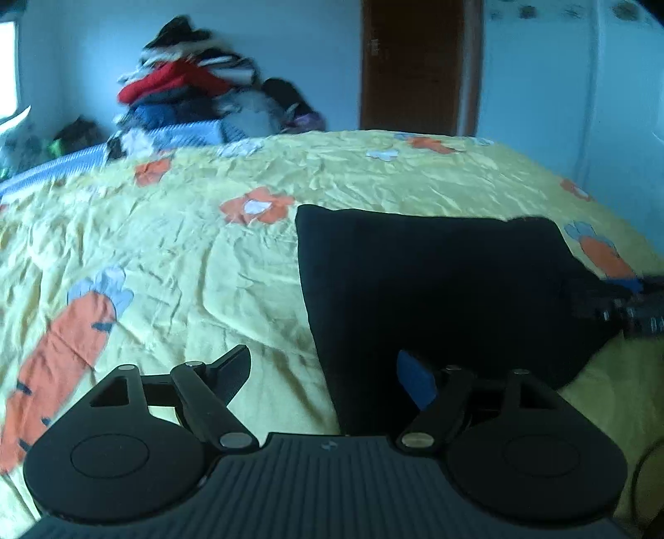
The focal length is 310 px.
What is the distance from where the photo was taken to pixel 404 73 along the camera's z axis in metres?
2.000

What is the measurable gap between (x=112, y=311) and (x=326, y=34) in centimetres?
244.5

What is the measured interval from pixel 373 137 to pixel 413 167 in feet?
0.667

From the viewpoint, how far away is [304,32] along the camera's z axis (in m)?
1.770

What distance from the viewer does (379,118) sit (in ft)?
7.276

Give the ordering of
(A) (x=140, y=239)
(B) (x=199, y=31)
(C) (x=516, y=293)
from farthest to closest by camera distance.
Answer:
(B) (x=199, y=31), (A) (x=140, y=239), (C) (x=516, y=293)

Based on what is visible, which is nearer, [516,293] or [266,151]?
[516,293]

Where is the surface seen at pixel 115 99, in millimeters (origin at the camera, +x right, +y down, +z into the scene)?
(-1753, -1475, 1770)

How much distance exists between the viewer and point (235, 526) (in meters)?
0.037

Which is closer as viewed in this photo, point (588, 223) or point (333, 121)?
point (588, 223)

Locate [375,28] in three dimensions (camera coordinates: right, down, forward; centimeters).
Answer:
(35.3, -188.9, 175.7)

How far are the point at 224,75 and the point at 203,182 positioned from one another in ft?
5.566

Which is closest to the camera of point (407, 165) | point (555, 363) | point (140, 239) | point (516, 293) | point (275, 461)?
point (275, 461)

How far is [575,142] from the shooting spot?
27.65 inches

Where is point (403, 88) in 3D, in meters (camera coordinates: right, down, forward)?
(0.591, -1.511, 2.072)

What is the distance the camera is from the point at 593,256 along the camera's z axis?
0.898 feet

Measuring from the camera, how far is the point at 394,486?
4.7 centimetres

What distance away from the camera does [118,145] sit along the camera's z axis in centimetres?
70.4

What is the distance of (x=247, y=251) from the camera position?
0.935ft

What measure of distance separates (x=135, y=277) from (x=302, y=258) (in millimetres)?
162

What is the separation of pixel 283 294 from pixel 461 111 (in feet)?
8.622

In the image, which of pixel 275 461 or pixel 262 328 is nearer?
pixel 275 461

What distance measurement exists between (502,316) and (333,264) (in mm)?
133
